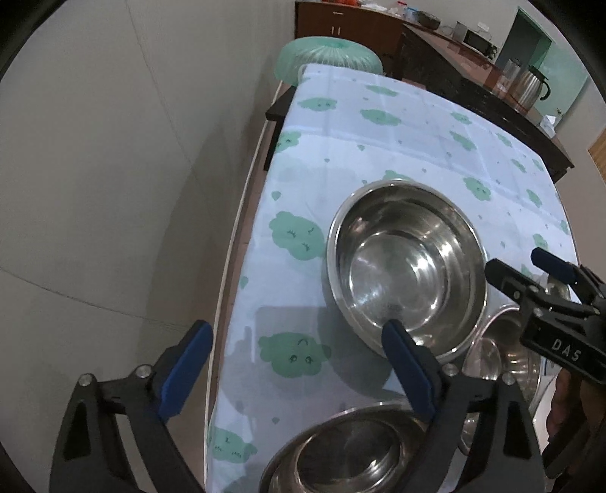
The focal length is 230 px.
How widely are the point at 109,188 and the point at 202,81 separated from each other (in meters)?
0.408

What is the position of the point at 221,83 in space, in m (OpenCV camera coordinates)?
(-0.241, -0.564, 0.556)

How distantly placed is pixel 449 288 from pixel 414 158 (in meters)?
0.203

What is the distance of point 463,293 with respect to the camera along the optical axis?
0.201 m

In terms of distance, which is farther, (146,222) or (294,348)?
(146,222)

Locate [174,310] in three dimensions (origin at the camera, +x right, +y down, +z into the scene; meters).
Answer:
(-0.319, 0.133, 0.534)

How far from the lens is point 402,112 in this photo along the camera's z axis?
0.339 m

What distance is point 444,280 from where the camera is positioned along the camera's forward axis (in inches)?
8.96

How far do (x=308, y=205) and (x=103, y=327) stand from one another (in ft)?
1.251

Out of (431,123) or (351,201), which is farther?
(431,123)

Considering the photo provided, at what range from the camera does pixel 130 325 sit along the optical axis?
35.3 cm

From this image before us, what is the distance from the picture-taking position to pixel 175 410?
6.3 centimetres

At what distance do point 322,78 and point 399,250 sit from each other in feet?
1.274

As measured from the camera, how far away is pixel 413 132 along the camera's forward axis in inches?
12.60

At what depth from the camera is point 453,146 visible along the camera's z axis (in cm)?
31.9

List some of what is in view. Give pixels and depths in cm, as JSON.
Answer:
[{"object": "tablecloth", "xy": [378, 125], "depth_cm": 31.9}]

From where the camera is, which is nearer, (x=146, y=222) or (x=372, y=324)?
(x=372, y=324)

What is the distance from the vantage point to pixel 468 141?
1.093 feet
